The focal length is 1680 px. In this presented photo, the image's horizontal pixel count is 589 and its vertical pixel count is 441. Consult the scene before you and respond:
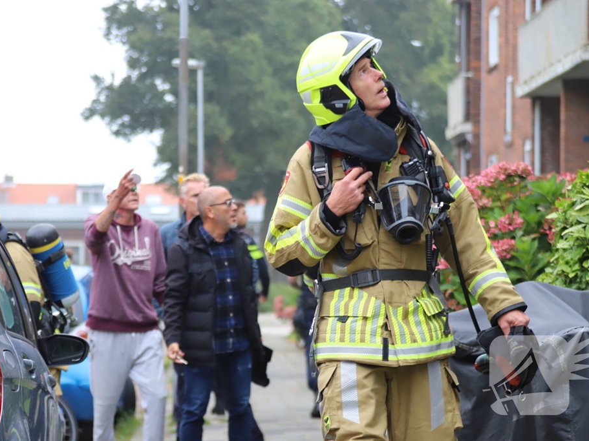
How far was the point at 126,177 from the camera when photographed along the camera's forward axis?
11736 mm

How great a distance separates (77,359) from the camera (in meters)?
7.67

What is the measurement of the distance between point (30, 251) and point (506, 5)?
33.0 m

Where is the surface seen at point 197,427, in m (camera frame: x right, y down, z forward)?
(-0.66, 1.41, 11.46)

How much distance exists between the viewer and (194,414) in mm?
11393

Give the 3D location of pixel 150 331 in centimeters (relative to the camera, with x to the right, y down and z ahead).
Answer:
(-106, 82, 1244)

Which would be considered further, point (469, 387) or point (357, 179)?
point (469, 387)

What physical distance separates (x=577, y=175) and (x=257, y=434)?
3.98 metres

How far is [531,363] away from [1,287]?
208 centimetres

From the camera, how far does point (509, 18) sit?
135 feet

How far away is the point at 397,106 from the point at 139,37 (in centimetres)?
7293

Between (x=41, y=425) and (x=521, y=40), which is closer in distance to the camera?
(x=41, y=425)

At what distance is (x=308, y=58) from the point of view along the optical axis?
22.1 feet

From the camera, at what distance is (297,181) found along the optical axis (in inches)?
265

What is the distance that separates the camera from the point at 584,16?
26.7 m

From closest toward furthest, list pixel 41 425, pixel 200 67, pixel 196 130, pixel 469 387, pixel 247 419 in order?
pixel 41 425 → pixel 469 387 → pixel 247 419 → pixel 200 67 → pixel 196 130

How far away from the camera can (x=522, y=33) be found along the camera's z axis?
33.0 m

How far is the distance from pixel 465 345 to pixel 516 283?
271 centimetres

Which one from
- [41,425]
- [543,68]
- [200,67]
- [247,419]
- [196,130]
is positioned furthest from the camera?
[196,130]

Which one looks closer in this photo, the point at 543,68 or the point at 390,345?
the point at 390,345

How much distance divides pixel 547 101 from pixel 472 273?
29730mm

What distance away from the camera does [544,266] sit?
10.6 meters

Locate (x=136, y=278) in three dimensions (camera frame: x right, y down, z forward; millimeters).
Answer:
(-1164, 428, 12393)
